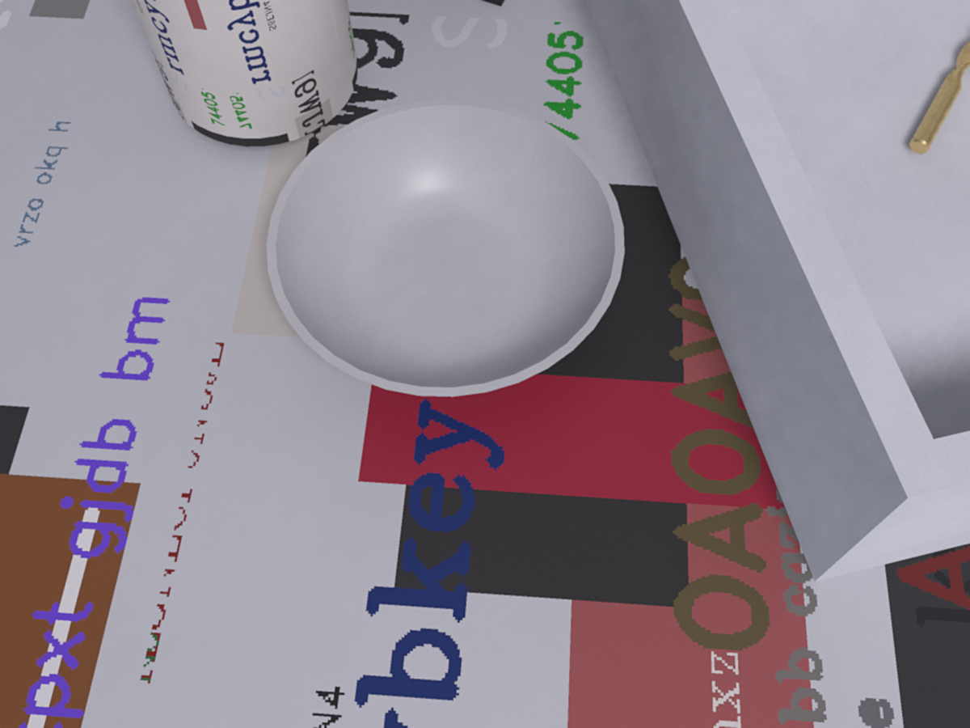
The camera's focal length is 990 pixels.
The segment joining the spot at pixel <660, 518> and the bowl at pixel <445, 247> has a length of 12.0 cm.
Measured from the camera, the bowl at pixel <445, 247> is 35.1 cm away.
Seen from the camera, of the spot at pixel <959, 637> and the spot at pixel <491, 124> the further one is the spot at pixel <491, 124>.
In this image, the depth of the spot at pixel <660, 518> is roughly 30.9 cm.
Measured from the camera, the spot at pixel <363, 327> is 33.3 cm away.
